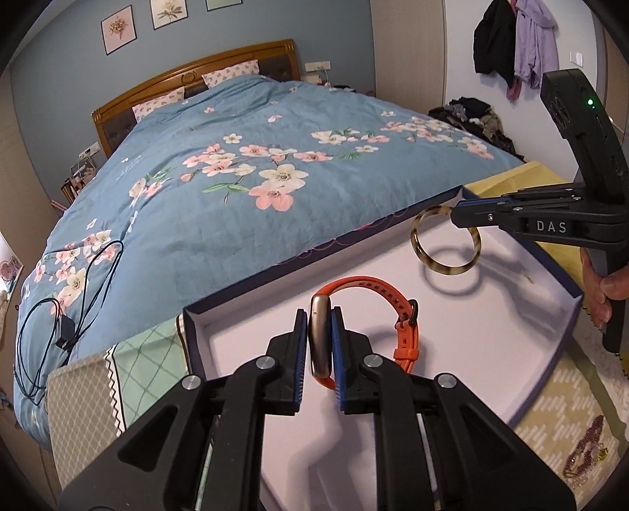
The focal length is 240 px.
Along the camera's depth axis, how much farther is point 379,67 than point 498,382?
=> 176.7 cm
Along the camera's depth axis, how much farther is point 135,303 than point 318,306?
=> 16.4 cm
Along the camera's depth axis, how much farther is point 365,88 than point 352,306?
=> 192.0 cm
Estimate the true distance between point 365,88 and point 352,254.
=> 262.5 cm
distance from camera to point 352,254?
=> 20.4 cm
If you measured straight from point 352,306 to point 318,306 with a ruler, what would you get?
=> 7.8 cm
